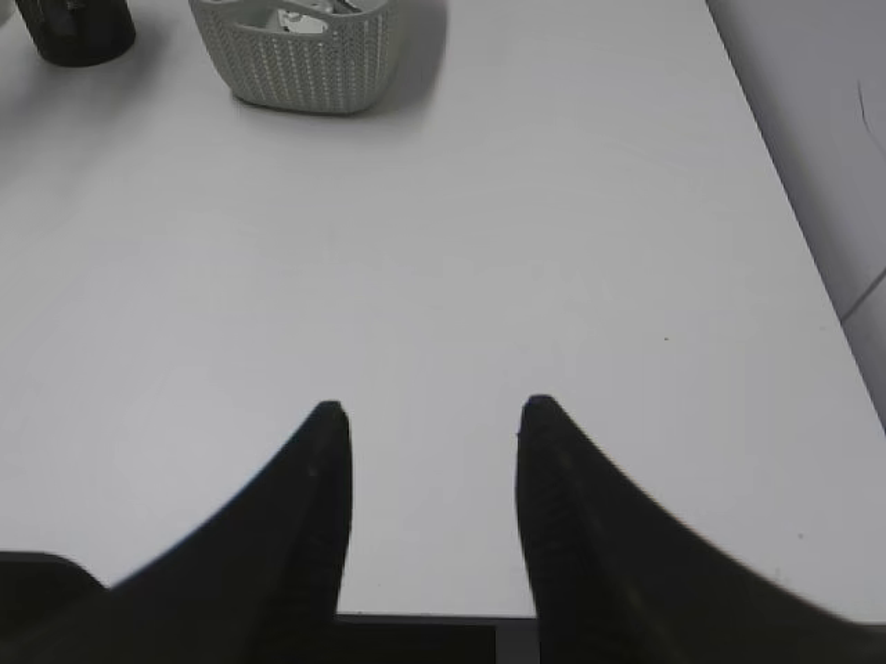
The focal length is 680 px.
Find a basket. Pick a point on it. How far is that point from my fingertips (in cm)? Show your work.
Where the fingertips would meet: pixel (439, 448), depth ≈ 12.1 cm
Basket: pixel (334, 69), depth ≈ 48.2 cm
Ahead = object depth - fingertip depth = 48.2 - 12.1 = 36.1 cm
Right of the fingertips ≈ -7.8 cm
Down from the fingertips ≈ -19.3 cm
Distance = √(ahead² + right² + down²) = √(36.1² + (-7.8)² + (-19.3)²) = 41.7 cm
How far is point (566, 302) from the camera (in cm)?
42.6
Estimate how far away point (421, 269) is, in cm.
43.6
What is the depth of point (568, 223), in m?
0.468
